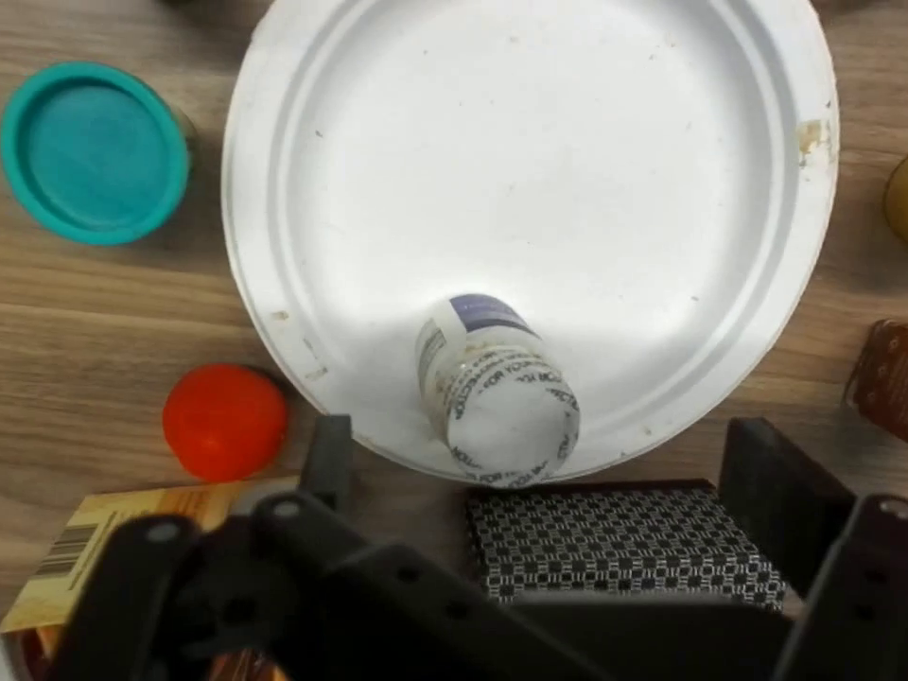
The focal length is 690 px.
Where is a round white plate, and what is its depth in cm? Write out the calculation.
Location: (518, 188)
Endpoints: (226, 244), (821, 244)
Apparent span = 821 - 226 = 595 px
Actual span ≈ 21.8 cm
Depth = focal length × actual span / apparent span = 690 × 21.8 / 595 = 25.3 cm
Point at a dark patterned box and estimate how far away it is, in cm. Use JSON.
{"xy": [622, 539], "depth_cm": 25.9}
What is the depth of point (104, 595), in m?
0.093
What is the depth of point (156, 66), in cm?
24.2
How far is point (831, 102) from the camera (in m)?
0.240
